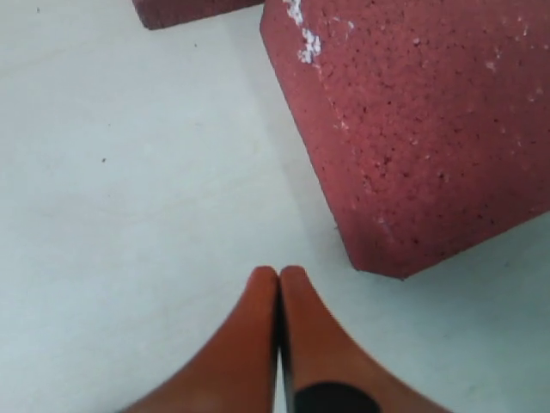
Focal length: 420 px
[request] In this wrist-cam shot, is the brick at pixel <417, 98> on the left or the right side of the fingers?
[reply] Pretty sure it's right.
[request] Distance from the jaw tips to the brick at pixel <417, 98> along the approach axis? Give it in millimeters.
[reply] 61 mm along the approach axis.
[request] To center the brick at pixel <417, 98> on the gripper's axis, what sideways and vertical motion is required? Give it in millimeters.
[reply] Move the gripper 52 mm to the right and 47 mm up.
